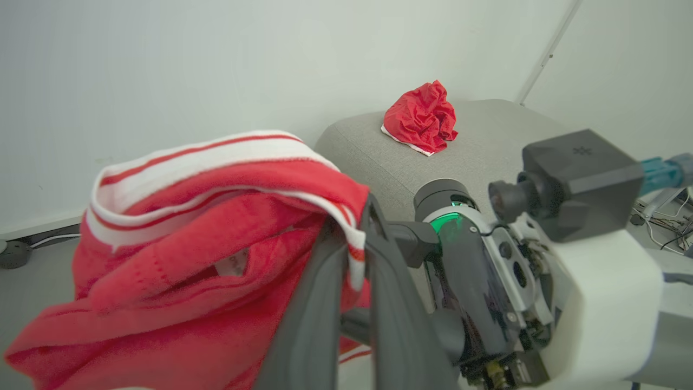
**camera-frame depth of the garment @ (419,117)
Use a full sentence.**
In camera coordinates, the garment @ (419,117) has a depth of 562mm.

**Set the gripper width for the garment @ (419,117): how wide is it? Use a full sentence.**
The width of the garment @ (419,117) is 143mm.

